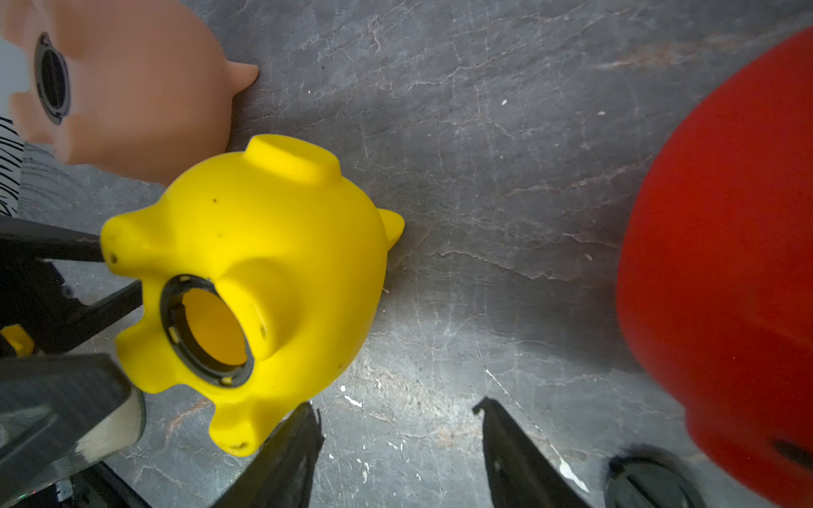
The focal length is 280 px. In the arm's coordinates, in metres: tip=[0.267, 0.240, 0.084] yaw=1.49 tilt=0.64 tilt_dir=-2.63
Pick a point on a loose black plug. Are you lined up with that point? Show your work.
Loose black plug: at (646, 483)
Spot straight below the gripper: (449, 354)
Error right in the image ≈ 0.089 m
Error up in the image ≈ -0.043 m
Image right, in the arm's axes = (cos(yaw), sin(yaw)) = (cos(1.49), sin(1.49)) = (0.081, 0.997)
Image up, in the arm's axes = (-sin(yaw), cos(yaw)) = (-0.997, 0.081)
Move = error right × image right + error up × image up = 0.089 × (0.081, 0.997) + (-0.043) × (-0.997, 0.081) = (0.050, 0.085) m
Goal = tip + move = (0.267, 0.240) + (0.050, 0.085) = (0.317, 0.325) m
Distance to move = √(0.050² + 0.085²) = 0.099 m
Lined up (within 0.02 m)? 0.099 ≥ 0.02, so no
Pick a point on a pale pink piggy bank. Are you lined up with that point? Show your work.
Pale pink piggy bank: at (132, 83)
Spot straight below the gripper: (449, 354)
Error right in the image ≈ -0.156 m
Error up in the image ≈ 0.138 m
Image right, in the arm's axes = (cos(yaw), sin(yaw)) = (cos(1.49), sin(1.49)) = (0.081, 0.997)
Image up, in the arm's axes = (-sin(yaw), cos(yaw)) = (-0.997, 0.081)
Move = error right × image right + error up × image up = -0.156 × (0.081, 0.997) + 0.138 × (-0.997, 0.081) = (-0.150, -0.144) m
Goal = tip + move = (0.267, 0.240) + (-0.150, -0.144) = (0.117, 0.096) m
Distance to move = √((-0.150)² + (-0.144)²) = 0.208 m
Lined up (within 0.02 m)? 0.208 ≥ 0.02, so no
